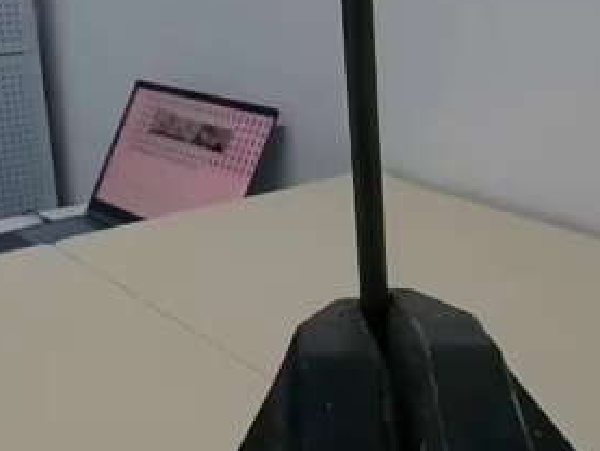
Query: In terms of distance from the camera, does the spot at pixel (180, 139) exceed the spot at pixel (332, 393)?
Result: Yep
Query: Depth reading at the spot at pixel (523, 211)?
Result: Maybe 0.80 meters.
Query: The spot at pixel (445, 384) is less than 0.044 meters from camera, true?
Result: Nope
Query: So how far away from us is the spot at pixel (278, 410) in this picture?
Result: Depth: 0.07 meters.
Query: distance from the spot at pixel (523, 211) to the spot at pixel (332, 393)?
Result: 0.76 meters or so.
Query: What is the distance between the camera and the spot at pixel (358, 339)?
Result: It's 0.08 meters away.
